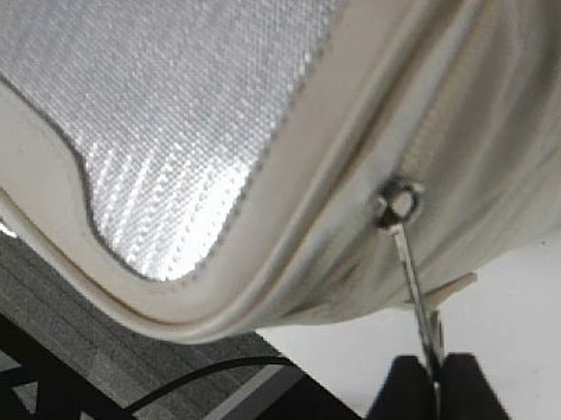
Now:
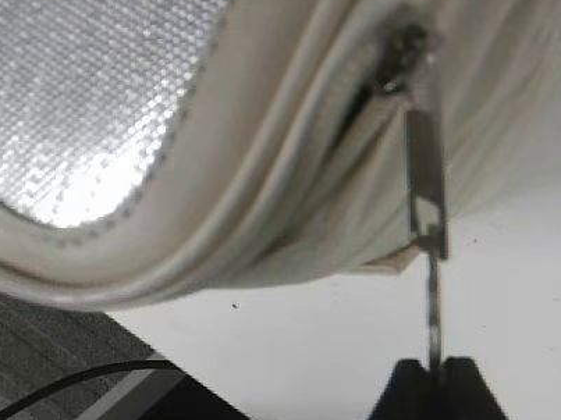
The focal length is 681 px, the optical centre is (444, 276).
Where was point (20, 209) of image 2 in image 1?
[128, 262]
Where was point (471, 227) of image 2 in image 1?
[537, 253]
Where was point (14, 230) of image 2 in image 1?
[120, 281]
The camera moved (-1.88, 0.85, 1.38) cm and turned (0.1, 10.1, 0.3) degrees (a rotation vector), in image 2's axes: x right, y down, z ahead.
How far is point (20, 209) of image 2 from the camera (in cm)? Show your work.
Match in image 1: (128, 262)
Lens distortion: small
Without the rotation = (128, 262) rotated by (-0.1, -10.1, -0.3) degrees = (-33, 264)
Disparity in y = 264 - 209 = 55 px
Pixels from centre = 264 - 276 = -12 px
Depth = (focal length · move down - pixels from centre · move ahead) / disparity = (681 · 0.85 - (-12) · 1.38) / 55 = (578.85 - (-16.56)) / 55 = 595.41 / 55 = 10.8 cm
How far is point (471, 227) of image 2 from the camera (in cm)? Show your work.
Match in image 1: (537, 253)
Lens distortion: small
Without the rotation = (537, 253) rotated by (-0.1, -10.1, -0.3) degrees = (416, 254)
Disparity in x = 416 - 471 = -55 px
Pixels from centre = 416 - 444 = -28 px
Depth = (focal length · move right - pixels from centre · move ahead) / disparity = (681 · (-1.88) - (-28) · 1.38) / (-55) = (-1280.28 - (-38.64)) / (-55) = -1241.64 / (-55) = 22.6 cm
